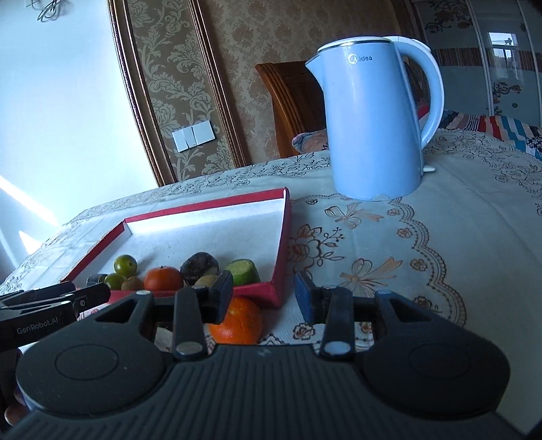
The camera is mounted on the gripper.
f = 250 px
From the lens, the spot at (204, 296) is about 97 mm away.
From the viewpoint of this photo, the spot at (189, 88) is 948 mm away.
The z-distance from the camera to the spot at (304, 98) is 1199 mm.
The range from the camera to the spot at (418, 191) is 321 mm.
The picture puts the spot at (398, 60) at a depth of 268 mm.
